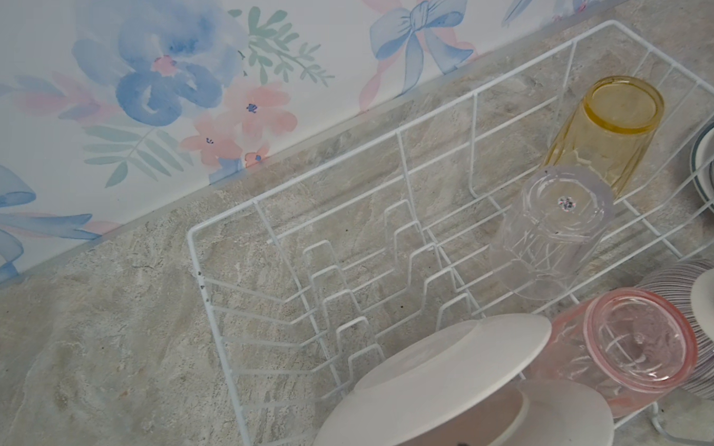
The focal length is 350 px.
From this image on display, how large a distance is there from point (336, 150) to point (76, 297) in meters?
0.36

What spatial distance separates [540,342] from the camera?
0.601ft

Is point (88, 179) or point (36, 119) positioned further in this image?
point (88, 179)

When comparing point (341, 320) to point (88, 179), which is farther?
point (88, 179)

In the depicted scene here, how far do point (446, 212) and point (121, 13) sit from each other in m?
0.37

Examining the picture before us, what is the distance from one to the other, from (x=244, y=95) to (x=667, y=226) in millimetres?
494

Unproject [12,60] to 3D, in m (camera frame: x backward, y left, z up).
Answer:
(-0.346, 0.306, 0.133)

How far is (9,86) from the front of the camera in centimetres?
35.7

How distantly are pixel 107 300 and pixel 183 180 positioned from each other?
16.7cm

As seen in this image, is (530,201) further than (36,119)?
No

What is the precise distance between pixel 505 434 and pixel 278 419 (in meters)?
0.22

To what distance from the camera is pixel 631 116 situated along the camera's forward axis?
0.30 m

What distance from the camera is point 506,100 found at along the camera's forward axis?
0.49 metres

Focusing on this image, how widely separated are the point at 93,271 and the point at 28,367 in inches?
4.51

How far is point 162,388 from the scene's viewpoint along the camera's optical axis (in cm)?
35.8

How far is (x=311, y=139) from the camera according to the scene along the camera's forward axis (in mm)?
516

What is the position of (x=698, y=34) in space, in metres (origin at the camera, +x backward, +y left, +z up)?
(-0.493, -0.467, 0.238)

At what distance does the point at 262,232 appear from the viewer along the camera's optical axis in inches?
17.26

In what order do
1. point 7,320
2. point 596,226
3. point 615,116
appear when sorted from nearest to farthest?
1. point 596,226
2. point 615,116
3. point 7,320

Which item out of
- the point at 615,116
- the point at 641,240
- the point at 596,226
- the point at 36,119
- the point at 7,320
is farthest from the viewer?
the point at 7,320

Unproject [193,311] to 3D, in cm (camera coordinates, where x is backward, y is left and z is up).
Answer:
(-39.8, 18.3, -9.5)

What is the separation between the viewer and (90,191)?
1.488 feet

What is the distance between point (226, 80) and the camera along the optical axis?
17.14 inches
